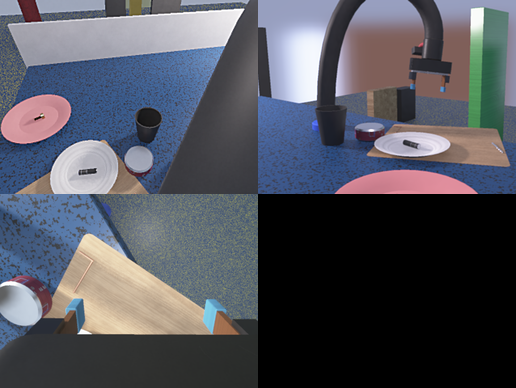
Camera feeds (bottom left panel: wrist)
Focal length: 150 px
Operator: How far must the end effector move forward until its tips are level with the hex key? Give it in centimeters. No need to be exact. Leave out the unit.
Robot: 13
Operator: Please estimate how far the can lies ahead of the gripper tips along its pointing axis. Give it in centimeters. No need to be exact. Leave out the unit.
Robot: 11
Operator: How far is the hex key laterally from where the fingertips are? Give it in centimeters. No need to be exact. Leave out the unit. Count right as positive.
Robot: -9
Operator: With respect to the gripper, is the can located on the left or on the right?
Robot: left
